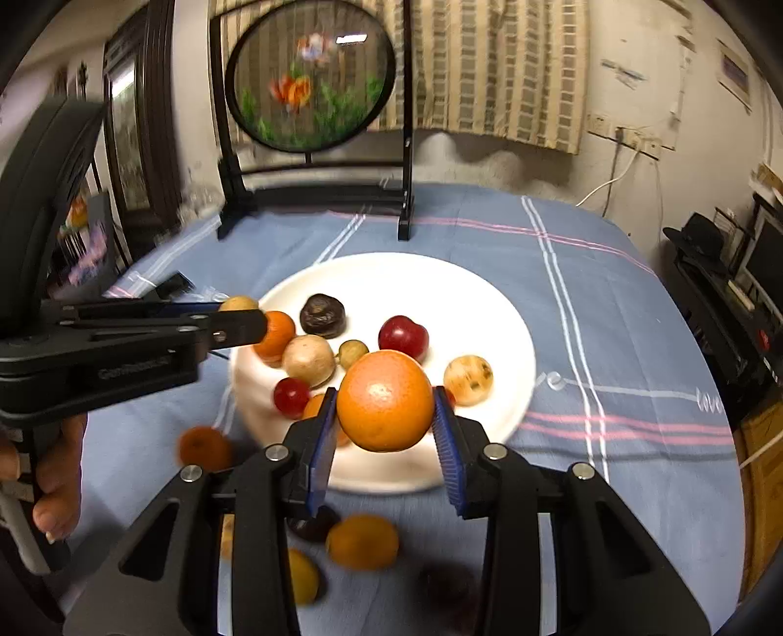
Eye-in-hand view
Query: Estimate the camera's range to the yellow fruit at (362, 542). [m]
Result: Close to 0.128m.
Query: How wide is the round orange fruit at (384, 396), so I know how far to open the claw? [m]
Result: That'd be about 0.035m.
Query: Let me know the depth of the round orange fruit at (384, 396). [m]
Result: Estimated at 0.098m.
Query: I need to know which of the white plate and the red fruit at (401, 334) is farther from the camera.
Result: Looks like the white plate.
